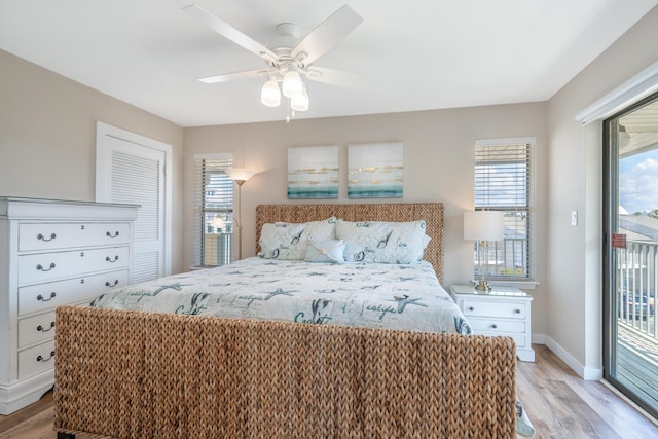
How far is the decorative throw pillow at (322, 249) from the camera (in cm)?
294.7
